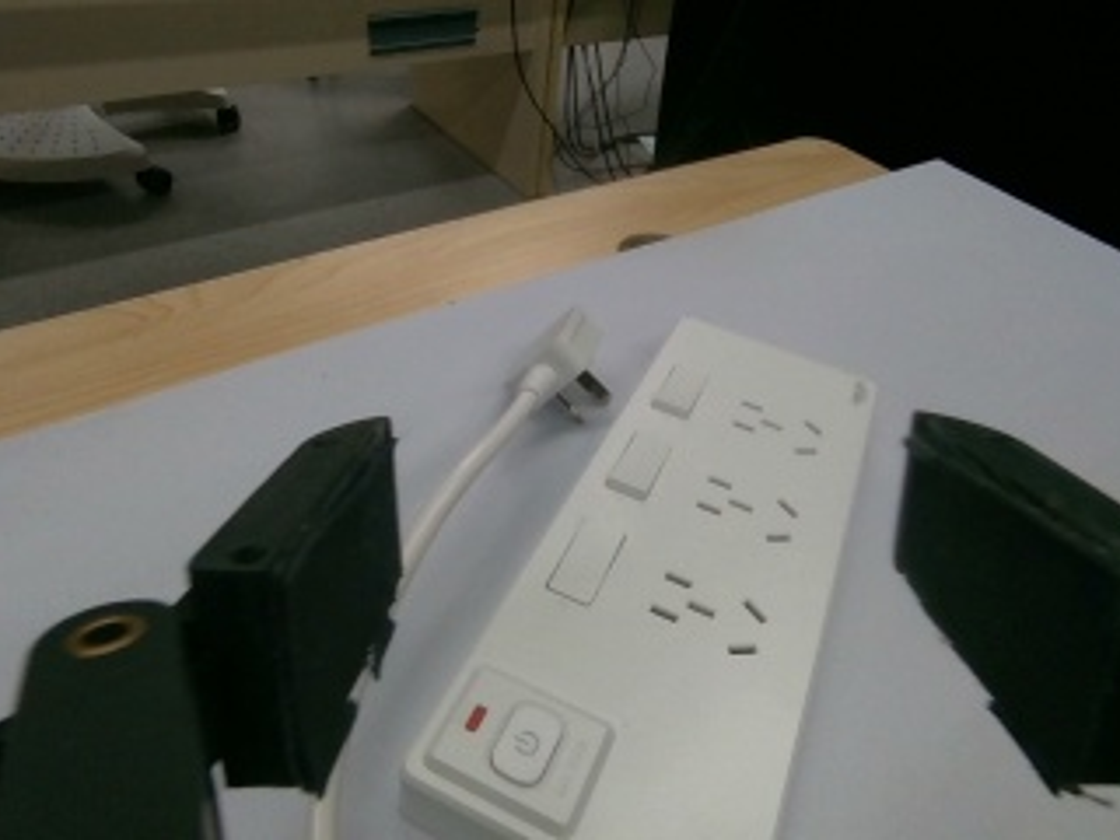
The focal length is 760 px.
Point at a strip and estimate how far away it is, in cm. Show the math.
Position in the image: (666, 593)
Endpoints: (527, 567), (819, 640)
Apparent size = √((819 − 527)² + (640 − 567)²) = 301 px
True size ≈ 8.5 cm
Depth = focal length × true size ÷ apparent size = 760 × 8.5 ÷ 301 = 21.5 cm
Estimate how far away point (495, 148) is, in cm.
183.5
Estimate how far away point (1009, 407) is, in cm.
34.2
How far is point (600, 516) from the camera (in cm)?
23.7
